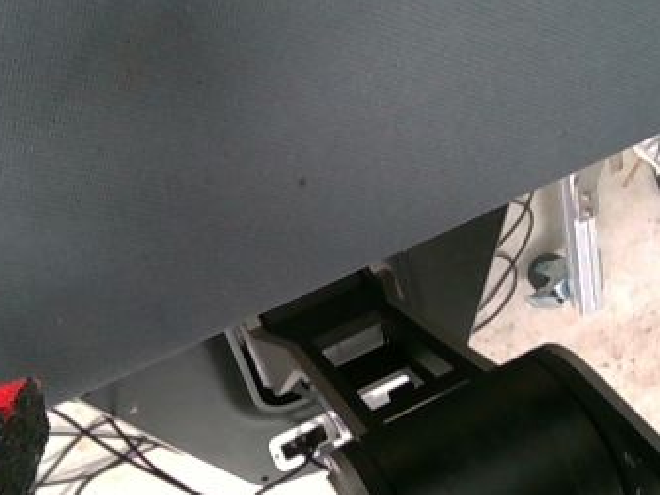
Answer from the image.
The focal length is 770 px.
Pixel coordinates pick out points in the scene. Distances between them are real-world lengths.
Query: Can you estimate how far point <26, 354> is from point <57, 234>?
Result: About 2.7cm.
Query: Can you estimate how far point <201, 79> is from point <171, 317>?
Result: About 5.2cm.
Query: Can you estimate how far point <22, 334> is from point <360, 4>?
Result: About 9.5cm.
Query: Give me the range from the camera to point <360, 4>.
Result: About 15.1cm.
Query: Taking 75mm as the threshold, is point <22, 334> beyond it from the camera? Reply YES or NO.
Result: YES.
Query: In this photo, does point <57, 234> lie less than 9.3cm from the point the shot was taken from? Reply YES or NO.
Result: NO.
